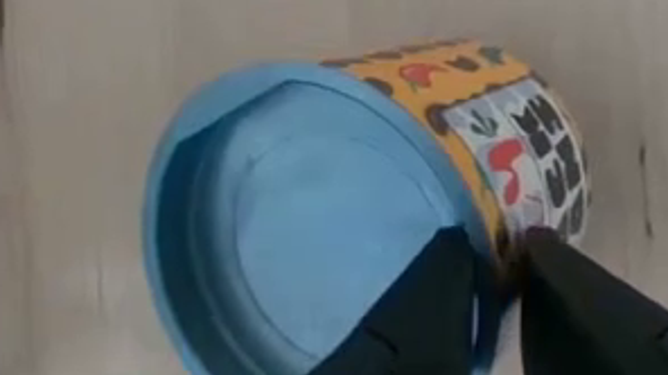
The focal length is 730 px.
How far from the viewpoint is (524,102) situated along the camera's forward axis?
12.4 centimetres

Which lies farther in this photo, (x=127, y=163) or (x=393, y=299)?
(x=127, y=163)

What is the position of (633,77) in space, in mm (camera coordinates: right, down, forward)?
(66, -24, 153)

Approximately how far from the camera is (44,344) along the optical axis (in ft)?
0.725

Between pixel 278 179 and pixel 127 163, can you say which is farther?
pixel 127 163

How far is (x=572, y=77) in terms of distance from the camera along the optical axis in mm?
158

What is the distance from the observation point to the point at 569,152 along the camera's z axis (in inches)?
5.06

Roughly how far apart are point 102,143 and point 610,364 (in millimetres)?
166

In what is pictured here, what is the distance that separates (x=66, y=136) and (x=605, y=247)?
14.5 cm

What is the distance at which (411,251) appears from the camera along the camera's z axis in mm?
114

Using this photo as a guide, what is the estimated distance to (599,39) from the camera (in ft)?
0.507

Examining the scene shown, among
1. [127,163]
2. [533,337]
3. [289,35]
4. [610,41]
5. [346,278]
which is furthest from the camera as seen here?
[127,163]

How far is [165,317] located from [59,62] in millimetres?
105

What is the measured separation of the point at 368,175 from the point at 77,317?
0.131 meters

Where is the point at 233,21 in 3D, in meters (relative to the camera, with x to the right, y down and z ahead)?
(-0.025, -0.042, 0.186)

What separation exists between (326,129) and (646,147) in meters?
0.080

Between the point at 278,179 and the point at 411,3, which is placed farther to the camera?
the point at 411,3

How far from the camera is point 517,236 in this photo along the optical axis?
10.6 cm

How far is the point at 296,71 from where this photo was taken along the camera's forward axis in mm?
108

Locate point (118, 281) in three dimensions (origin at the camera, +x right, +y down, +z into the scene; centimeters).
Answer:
(-5.7, 2.5, 20.9)

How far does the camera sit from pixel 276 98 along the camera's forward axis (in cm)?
11.8

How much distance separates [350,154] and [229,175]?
0.023 metres

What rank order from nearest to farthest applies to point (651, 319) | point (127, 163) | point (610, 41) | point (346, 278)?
point (651, 319) → point (346, 278) → point (610, 41) → point (127, 163)
